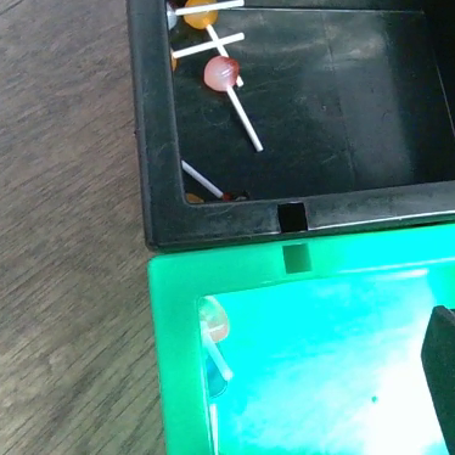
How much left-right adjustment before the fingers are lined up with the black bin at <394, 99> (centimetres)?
right by 8.8 cm
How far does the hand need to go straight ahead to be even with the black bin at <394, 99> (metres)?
0.141 m
